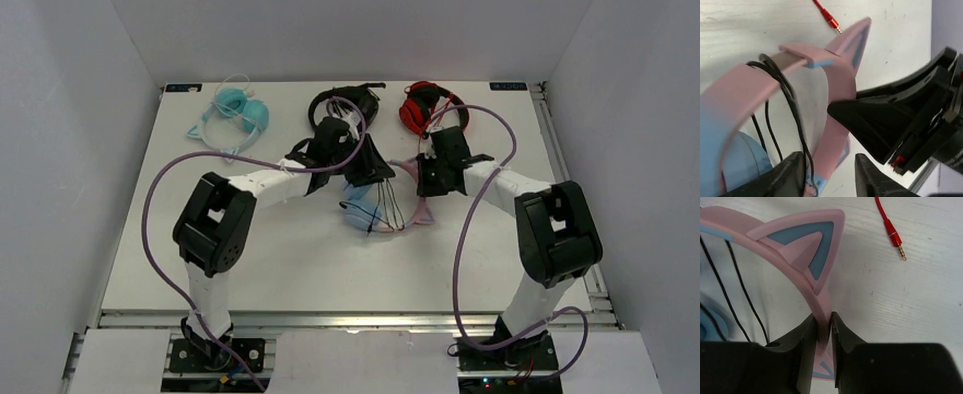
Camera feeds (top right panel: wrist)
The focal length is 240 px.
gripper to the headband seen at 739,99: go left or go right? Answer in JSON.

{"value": "left"}

